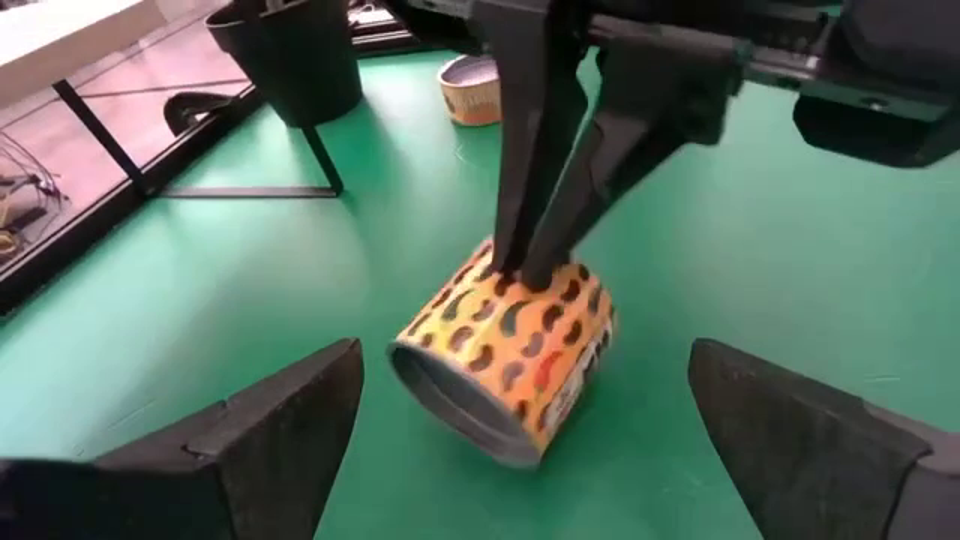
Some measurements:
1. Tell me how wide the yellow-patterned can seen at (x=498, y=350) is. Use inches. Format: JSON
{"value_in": 2.2}
